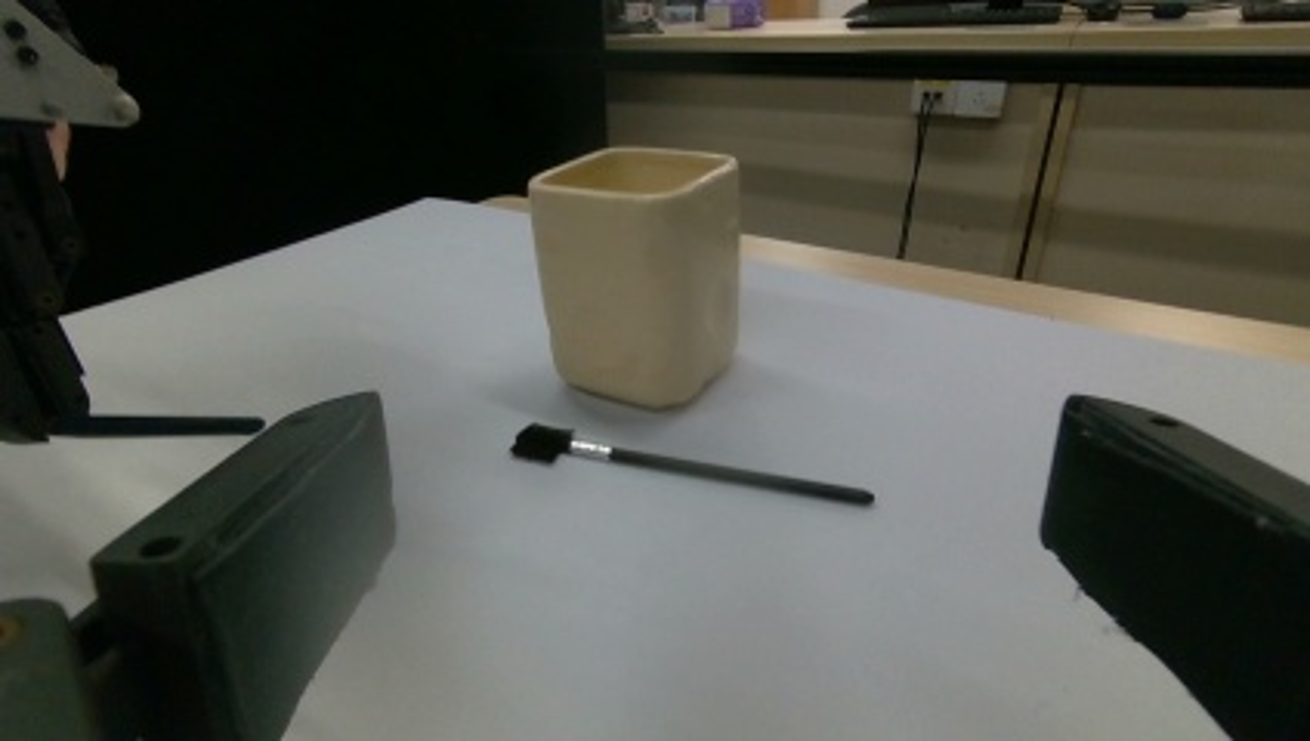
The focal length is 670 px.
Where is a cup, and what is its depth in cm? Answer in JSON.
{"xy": [638, 270], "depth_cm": 29.2}
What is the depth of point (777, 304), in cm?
43.7
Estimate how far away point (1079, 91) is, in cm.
123.9
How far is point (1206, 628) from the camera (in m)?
0.068
